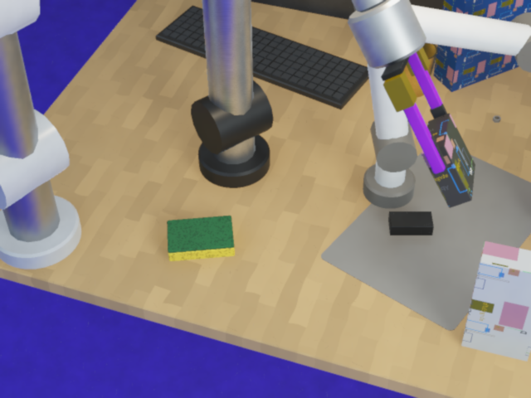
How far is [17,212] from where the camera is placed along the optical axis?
55.07 inches

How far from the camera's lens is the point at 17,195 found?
134.2cm

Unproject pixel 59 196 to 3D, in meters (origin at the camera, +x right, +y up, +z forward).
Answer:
(-0.342, 0.003, 1.520)

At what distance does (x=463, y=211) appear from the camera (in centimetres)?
152.2

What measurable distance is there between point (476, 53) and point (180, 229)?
66.2 centimetres

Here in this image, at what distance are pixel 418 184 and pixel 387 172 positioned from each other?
101mm

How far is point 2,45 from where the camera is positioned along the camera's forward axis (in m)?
1.185

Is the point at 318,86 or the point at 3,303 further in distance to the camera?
the point at 3,303

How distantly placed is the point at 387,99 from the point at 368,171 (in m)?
0.193

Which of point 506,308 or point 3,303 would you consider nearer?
point 506,308

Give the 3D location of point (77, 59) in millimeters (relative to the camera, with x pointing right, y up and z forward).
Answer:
(-627, 466, 3058)

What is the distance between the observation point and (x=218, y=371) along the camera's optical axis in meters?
2.173

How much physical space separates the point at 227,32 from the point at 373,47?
41.1cm

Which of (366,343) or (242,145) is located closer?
(366,343)

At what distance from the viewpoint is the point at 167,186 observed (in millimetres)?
1578

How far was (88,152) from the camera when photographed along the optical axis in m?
1.644

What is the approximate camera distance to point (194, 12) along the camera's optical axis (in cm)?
192.4
